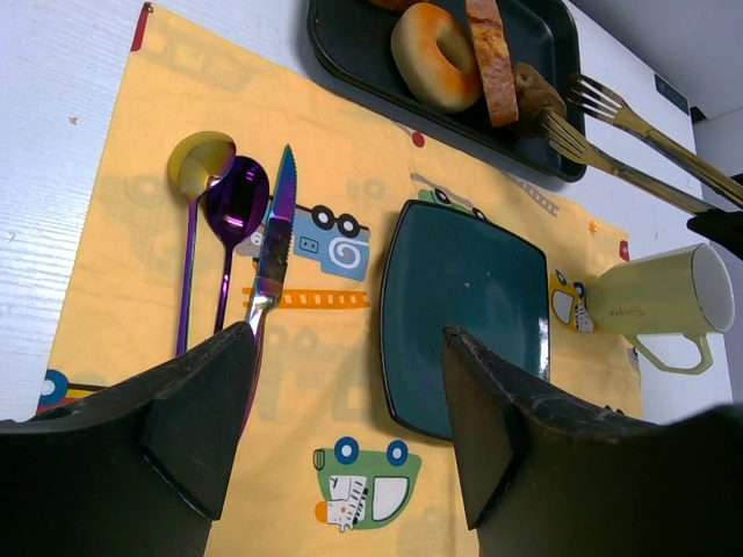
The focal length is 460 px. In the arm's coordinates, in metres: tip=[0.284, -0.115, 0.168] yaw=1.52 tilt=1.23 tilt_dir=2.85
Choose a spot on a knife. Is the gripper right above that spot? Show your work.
Knife: pixel (276, 237)
Spot straight below the gripper: (211, 368)
Error right in the picture ~ 0.034 m
Error up in the picture ~ 0.089 m
Picture right, in the arm's axes = (cos(yaw), sin(yaw)) = (cos(1.52), sin(1.52)) = (0.051, 0.999)
Picture up, in the arm's axes = (-sin(yaw), cos(yaw)) = (-0.999, 0.051)
Move = error right * picture right + error up * picture up = 0.034 * (0.051, 0.999) + 0.089 * (-0.999, 0.051) = (-0.087, 0.039) m
Target = tip + move = (0.284, -0.115) + (-0.087, 0.039) = (0.197, -0.076) m
Distance to move = sqrt((-0.087)**2 + 0.039**2) = 0.095 m
Lined up (within 0.02 m)? 0.095 >= 0.02, so no
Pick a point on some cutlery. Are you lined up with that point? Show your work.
Cutlery: pixel (236, 202)
Spot straight below the gripper: (211, 368)
Error right in the picture ~ -0.001 m
Error up in the picture ~ 0.099 m
Picture right, in the arm's axes = (cos(yaw), sin(yaw)) = (cos(1.52), sin(1.52)) = (0.051, 0.999)
Picture up, in the arm's axes = (-sin(yaw), cos(yaw)) = (-0.999, 0.051)
Move = error right * picture right + error up * picture up = -0.001 * (0.051, 0.999) + 0.099 * (-0.999, 0.051) = (-0.099, 0.004) m
Target = tip + move = (0.284, -0.115) + (-0.099, 0.004) = (0.185, -0.111) m
Distance to move = sqrt((-0.099)**2 + 0.004**2) = 0.099 m
Lined up (within 0.02 m)? 0.099 >= 0.02, so no
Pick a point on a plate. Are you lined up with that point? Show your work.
Plate: pixel (457, 269)
Spot straight below the gripper: (211, 368)
Error right in the picture ~ 0.188 m
Error up in the picture ~ 0.089 m
Picture right, in the arm's axes = (cos(yaw), sin(yaw)) = (cos(1.52), sin(1.52)) = (0.051, 0.999)
Picture up, in the arm's axes = (-sin(yaw), cos(yaw)) = (-0.999, 0.051)
Move = error right * picture right + error up * picture up = 0.188 * (0.051, 0.999) + 0.089 * (-0.999, 0.051) = (-0.079, 0.192) m
Target = tip + move = (0.284, -0.115) + (-0.079, 0.192) = (0.205, 0.077) m
Distance to move = sqrt((-0.079)**2 + 0.192**2) = 0.208 m
Lined up (within 0.02 m)? 0.208 >= 0.02, so no
